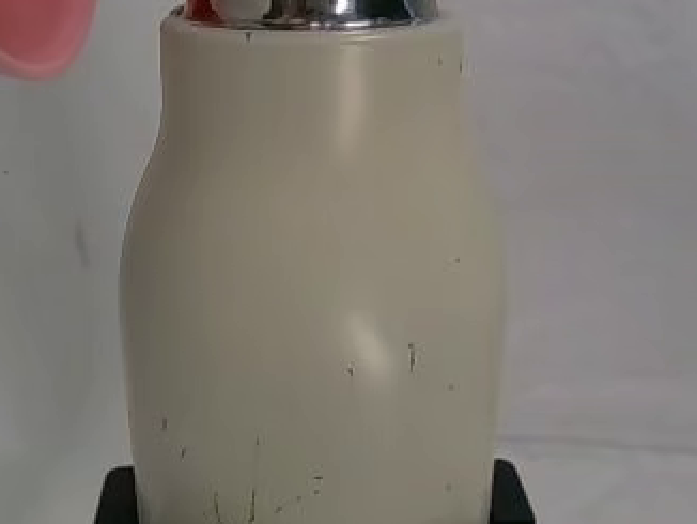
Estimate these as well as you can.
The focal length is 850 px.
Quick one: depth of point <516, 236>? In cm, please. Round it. About 52cm.
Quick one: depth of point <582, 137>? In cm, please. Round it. About 51cm.
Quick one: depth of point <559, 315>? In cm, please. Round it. About 51cm.
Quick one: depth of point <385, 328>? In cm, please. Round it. About 13cm.
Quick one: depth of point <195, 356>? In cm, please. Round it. About 13cm.
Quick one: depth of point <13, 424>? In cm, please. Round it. About 27cm.
